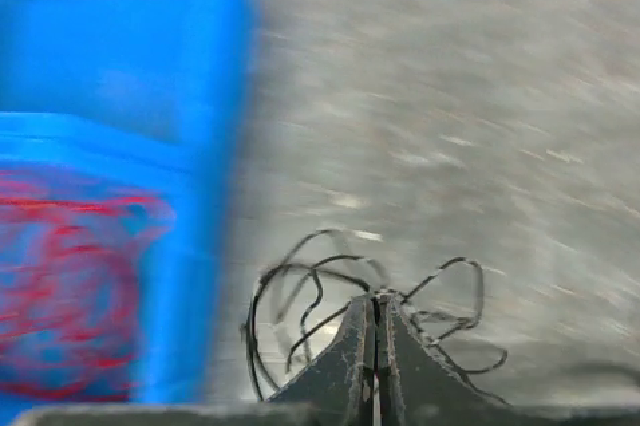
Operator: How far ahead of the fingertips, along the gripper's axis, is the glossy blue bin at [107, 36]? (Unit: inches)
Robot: 10.6 in
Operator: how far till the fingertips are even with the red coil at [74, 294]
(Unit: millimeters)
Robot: 115 mm
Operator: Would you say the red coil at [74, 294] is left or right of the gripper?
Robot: Left
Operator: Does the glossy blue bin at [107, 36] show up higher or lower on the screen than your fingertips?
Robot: Higher
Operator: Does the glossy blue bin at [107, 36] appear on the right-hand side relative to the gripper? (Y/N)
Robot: N
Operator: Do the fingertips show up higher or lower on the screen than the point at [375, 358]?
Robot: Higher
